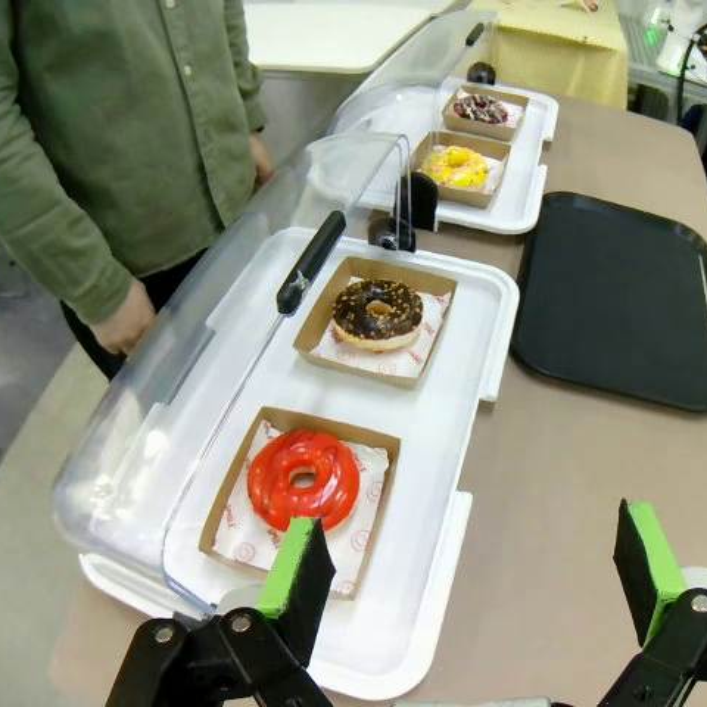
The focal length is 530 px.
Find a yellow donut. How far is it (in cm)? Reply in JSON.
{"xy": [452, 165], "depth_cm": 72.3}
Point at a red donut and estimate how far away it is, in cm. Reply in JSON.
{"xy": [295, 452], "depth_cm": 42.2}
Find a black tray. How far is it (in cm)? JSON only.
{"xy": [619, 315], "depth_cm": 60.2}
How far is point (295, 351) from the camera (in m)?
0.52
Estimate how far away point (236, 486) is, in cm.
42.6
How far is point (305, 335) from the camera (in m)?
0.51
